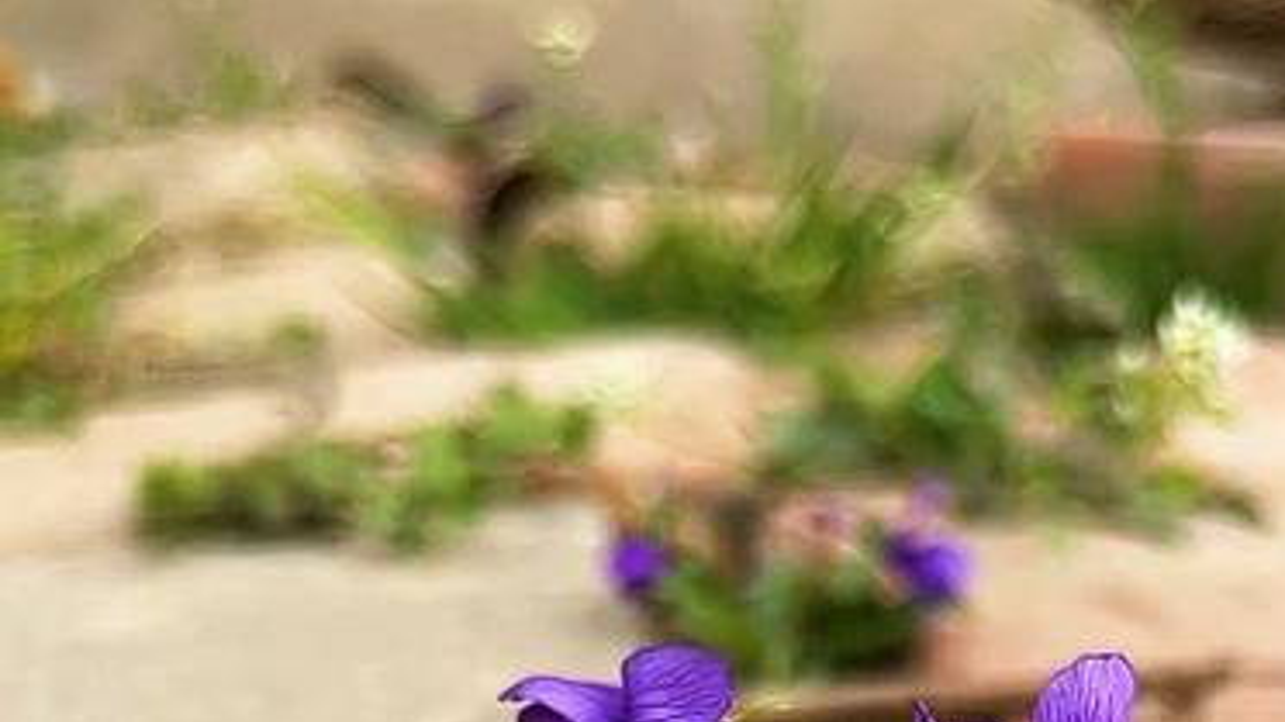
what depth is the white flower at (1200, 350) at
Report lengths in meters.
Estimated at 0.503 m.
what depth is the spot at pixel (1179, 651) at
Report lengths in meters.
Estimated at 0.455 m.
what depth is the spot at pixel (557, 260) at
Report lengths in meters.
Estimated at 0.663 m.
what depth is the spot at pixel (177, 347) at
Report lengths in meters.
Estimated at 0.626 m.
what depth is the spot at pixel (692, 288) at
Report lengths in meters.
Estimated at 0.659 m.
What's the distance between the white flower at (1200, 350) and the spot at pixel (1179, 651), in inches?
2.4 in
